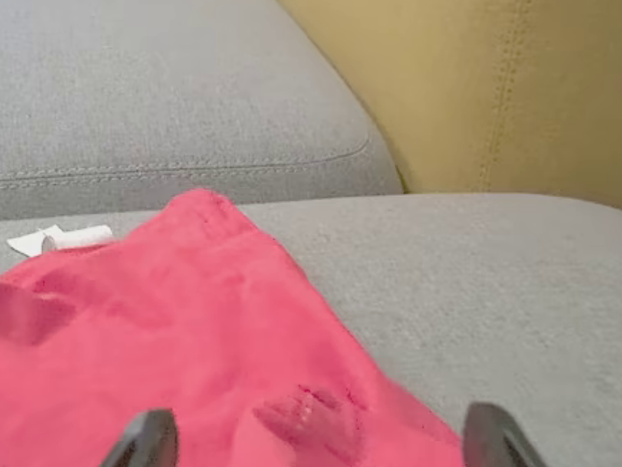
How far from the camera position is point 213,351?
23.7cm

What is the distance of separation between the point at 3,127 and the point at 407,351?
368mm

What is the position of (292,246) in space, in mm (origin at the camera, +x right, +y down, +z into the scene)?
(-9, 7, 330)

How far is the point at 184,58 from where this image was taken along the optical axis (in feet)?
2.04

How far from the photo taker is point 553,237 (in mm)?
360

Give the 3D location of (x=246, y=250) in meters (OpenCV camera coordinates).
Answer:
(-0.026, 0.007, 0.282)

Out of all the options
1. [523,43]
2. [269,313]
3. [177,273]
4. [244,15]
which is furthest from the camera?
[244,15]

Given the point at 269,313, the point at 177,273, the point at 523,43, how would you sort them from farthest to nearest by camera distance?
the point at 523,43, the point at 177,273, the point at 269,313

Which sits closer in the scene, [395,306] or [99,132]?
[395,306]

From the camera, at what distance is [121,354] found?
238 mm

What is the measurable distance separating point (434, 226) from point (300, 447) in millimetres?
208

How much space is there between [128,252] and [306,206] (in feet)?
0.42

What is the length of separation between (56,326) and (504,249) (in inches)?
8.08

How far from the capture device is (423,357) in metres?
0.25

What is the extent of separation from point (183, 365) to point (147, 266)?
5.7 centimetres

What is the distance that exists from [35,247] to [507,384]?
209 mm

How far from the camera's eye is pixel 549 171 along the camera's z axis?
1.704 ft

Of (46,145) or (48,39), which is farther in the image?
(48,39)

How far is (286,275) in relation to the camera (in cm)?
25.9

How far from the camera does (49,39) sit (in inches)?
24.61

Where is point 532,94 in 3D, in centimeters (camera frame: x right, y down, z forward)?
(14.7, -9.1, 49.8)

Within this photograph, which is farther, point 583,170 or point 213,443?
point 583,170

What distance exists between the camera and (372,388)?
199 millimetres
